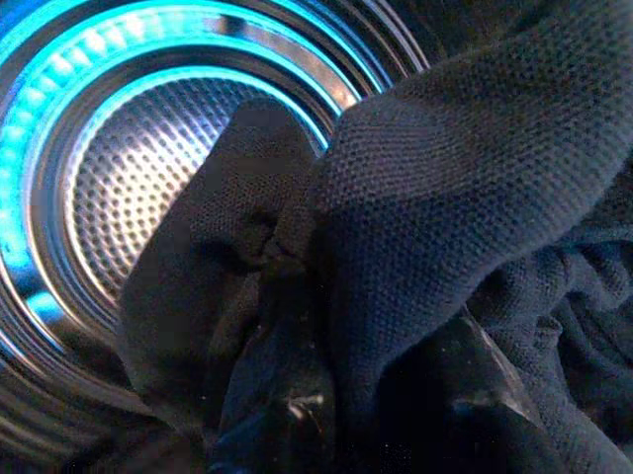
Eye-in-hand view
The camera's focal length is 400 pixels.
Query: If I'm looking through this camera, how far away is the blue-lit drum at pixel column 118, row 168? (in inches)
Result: 17.1 inches
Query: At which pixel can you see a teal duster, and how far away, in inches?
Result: I'd need a view that shows the teal duster, and this one doesn't.
